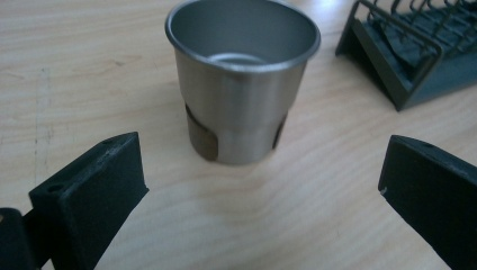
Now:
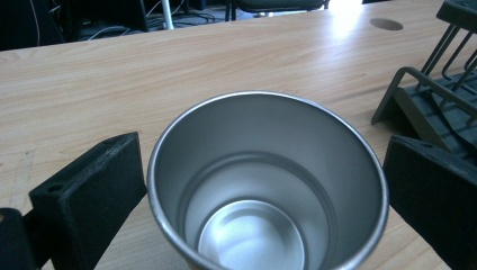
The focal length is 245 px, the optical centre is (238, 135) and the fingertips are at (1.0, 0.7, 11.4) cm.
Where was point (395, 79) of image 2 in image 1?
[352, 11]
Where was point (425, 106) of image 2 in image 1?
[375, 34]
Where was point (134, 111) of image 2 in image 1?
[133, 42]
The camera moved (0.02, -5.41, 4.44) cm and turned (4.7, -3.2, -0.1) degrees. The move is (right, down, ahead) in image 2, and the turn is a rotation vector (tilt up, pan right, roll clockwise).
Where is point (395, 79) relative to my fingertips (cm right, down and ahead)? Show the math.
In image 1: (352, 11)
Lens distortion: small
With the camera's turn undone = (352, 11) rotated by (-4.7, 3.2, 0.1) degrees = (365, 33)
Shift in y = 33 - 79 = -46 px
Pixels from centre = 33 - 135 = -102 px
Depth = (focal length · move down - pixels from centre · move ahead) / shift = (245 · (-5.41) - (-102) · 4.44) / (-46) = (-1325.45 - (-452.88)) / (-46) = -872.57 / (-46) = 19.0 cm
Right of the camera ≈ 12.3 cm
Down from the camera ≈ -4.4 cm
From the fingertips = (right, down, depth) - fingertips = (12.3, -4.4, 19.0) - (1.0, 0.7, 11.4) = (11.3, -5.1, 7.6) cm
Between the fingers? no
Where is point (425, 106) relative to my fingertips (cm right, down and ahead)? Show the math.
In image 1: (375, 34)
Lens distortion: small
With the camera's turn undone = (375, 34) rotated by (-4.7, 3.2, 0.1) degrees = (389, 54)
Shift in y = 54 - 106 = -52 px
Pixels from centre = 54 - 135 = -81 px
Depth = (focal length · move down - pixels from centre · move ahead) / shift = (245 · (-5.41) - (-81) · 4.44) / (-52) = (-1325.45 - (-359.64)) / (-52) = -965.81 / (-52) = 18.6 cm
Right of the camera ≈ 14.4 cm
Down from the camera ≈ -2.2 cm
From the fingertips = (right, down, depth) - fingertips = (14.4, -2.2, 18.6) - (1.0, 0.7, 11.4) = (13.4, -2.9, 7.2) cm
Between the fingers? no
